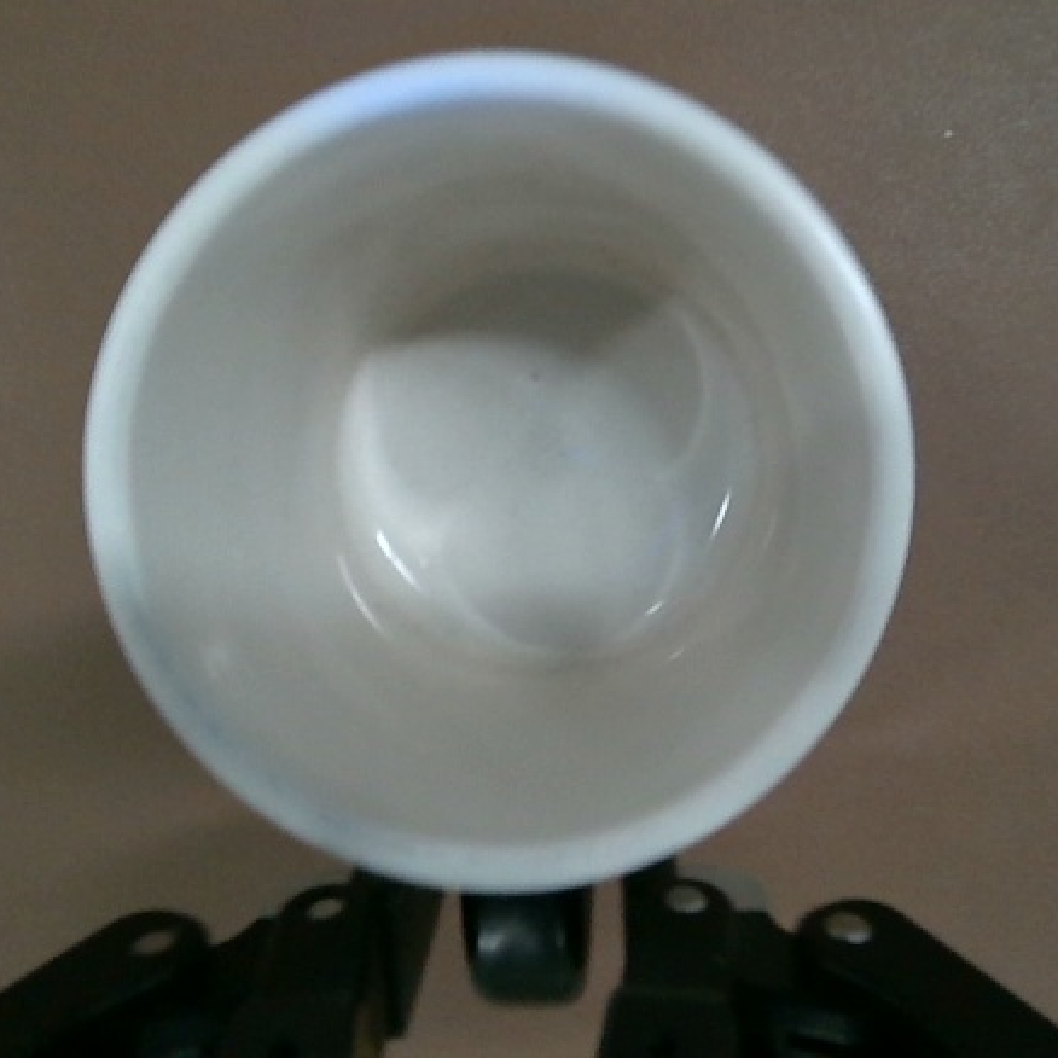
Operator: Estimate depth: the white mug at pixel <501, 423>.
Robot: Roughly 0.184 m from the viewpoint.
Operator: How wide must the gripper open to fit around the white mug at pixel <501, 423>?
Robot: Looks like 0.095 m.
